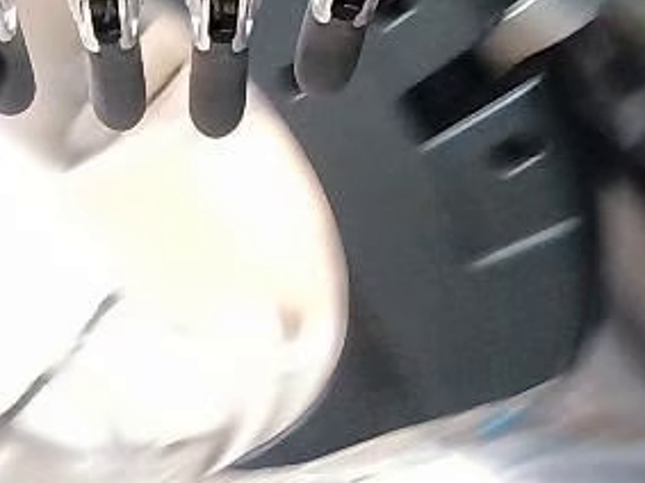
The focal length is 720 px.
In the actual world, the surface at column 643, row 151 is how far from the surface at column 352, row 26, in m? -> 0.108 m.
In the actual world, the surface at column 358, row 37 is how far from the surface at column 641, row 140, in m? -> 0.102 m.
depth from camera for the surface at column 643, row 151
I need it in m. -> 0.227 m.
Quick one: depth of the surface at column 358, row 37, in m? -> 0.158 m.
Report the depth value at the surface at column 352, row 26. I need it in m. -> 0.155 m.
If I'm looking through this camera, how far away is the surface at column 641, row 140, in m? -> 0.226 m.
